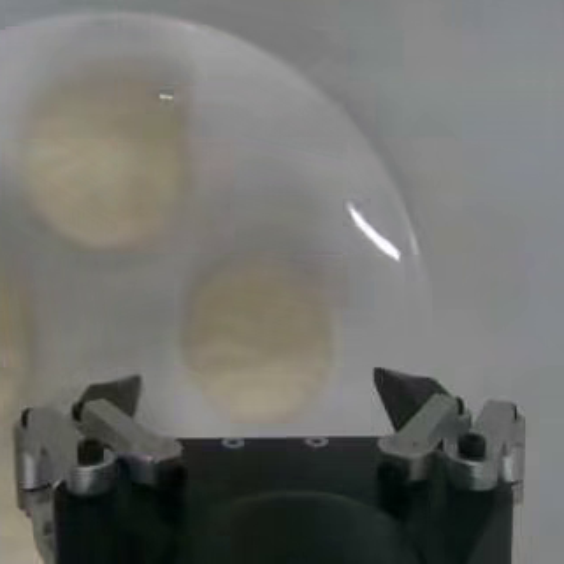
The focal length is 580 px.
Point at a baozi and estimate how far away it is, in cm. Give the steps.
Position in the image: (259, 338)
Edge pixels: (257, 260), (257, 420)
Apparent size = 420 − 260 = 160 px
Real size ≈ 8.7 cm
Depth = focal length × real size / apparent size = 580 × 8.7 / 160 = 31.5 cm
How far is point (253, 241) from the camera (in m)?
0.32
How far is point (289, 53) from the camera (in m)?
0.34
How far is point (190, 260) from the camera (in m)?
0.31
